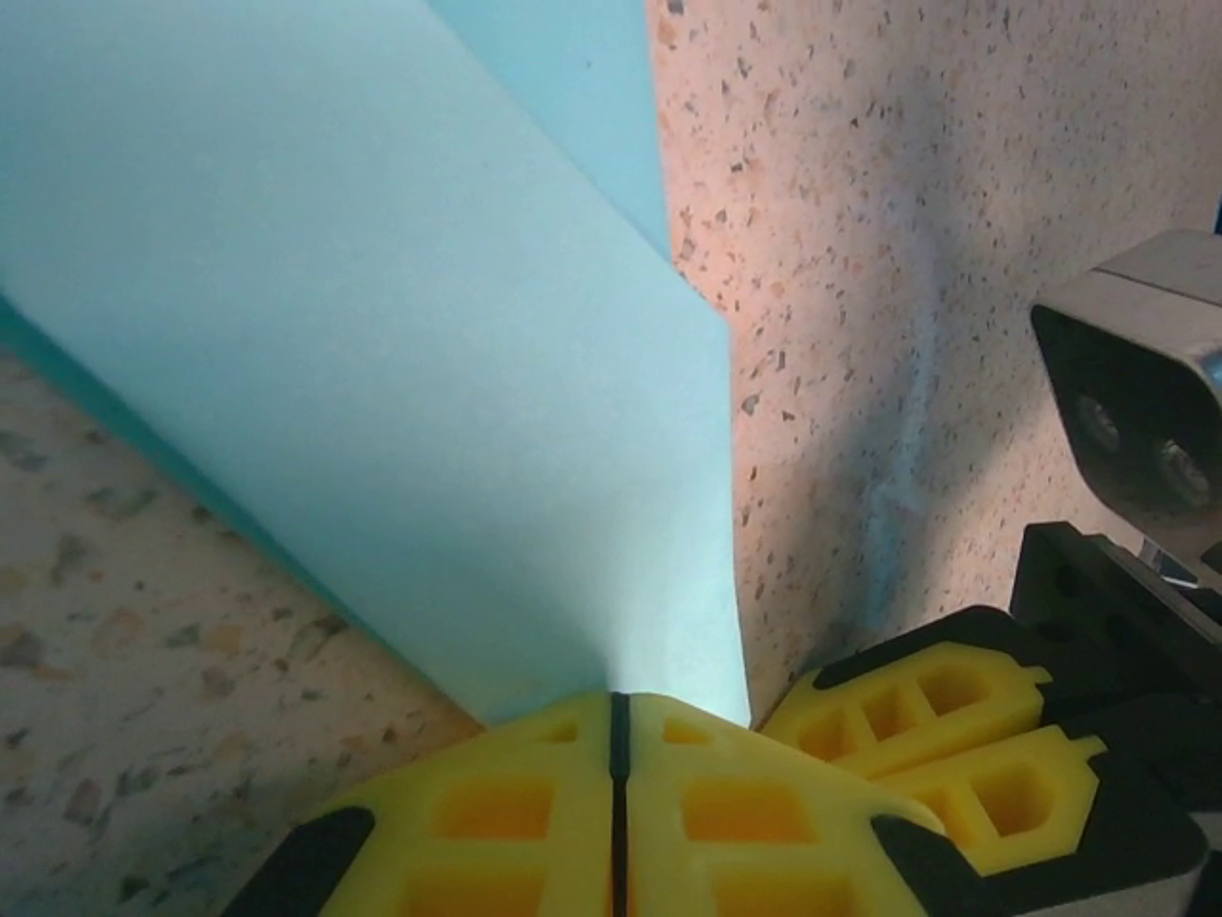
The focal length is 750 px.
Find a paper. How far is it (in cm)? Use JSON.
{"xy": [287, 218], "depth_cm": 5.8}
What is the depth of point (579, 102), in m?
0.078
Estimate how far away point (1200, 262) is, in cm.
10.0
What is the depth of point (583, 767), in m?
0.071
